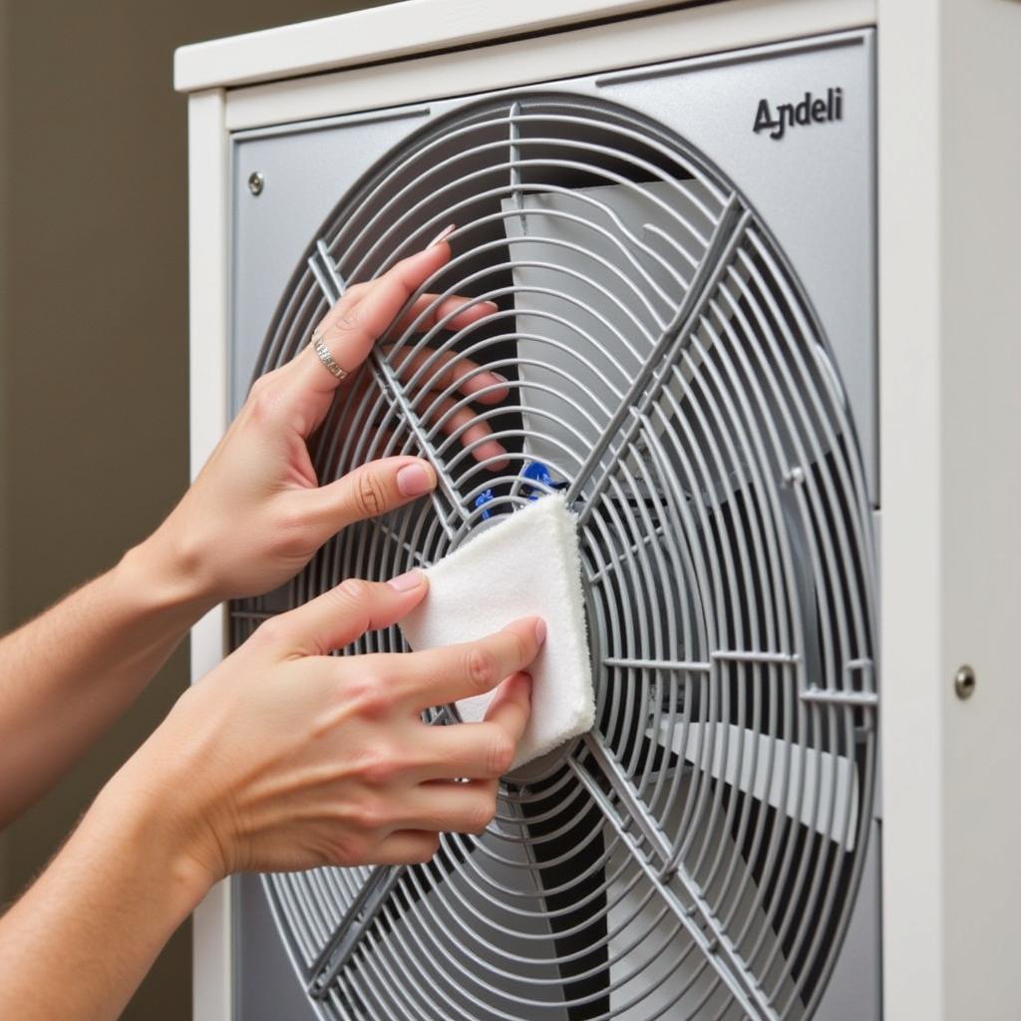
(1) Estimate the distance between the camera and the cleaning cloth at <510, 594>. Measure in metres. Number only.
Solution: 0.860
(2) Tell me which of the spot at pixel <233, 472> and the fan blade at <778, 781> is more distant from the lens.
Solution: spot at pixel <233, 472>
(3) Is it more than 0.4 m from the camera to the spot at pixel <385, 122>?
Solution: Yes
(4) The spot at pixel <794, 472>: more than 1.6 m from the lens or not?
Solution: No
(5) From where this photo was taken, how far away is the spot at pixel <452, 686>, in metres? Number only.
Solution: 0.835
